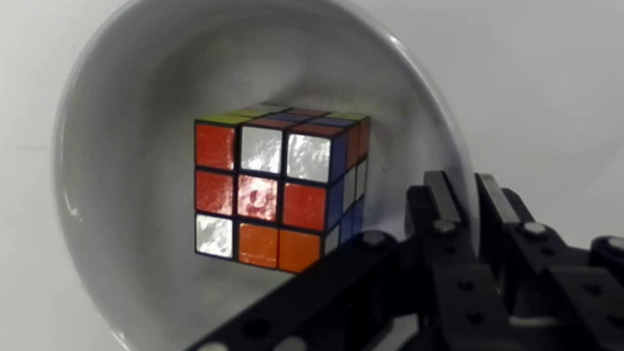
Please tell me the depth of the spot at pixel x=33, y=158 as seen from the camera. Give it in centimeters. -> 27.3 centimeters.
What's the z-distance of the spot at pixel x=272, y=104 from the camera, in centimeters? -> 21.6 centimeters from the camera.
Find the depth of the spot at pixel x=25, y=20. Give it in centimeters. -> Around 25.2 centimeters.
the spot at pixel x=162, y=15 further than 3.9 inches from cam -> Yes
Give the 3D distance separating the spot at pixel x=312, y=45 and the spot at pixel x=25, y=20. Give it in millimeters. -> The distance is about 154 millimeters.
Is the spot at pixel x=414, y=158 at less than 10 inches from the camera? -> Yes
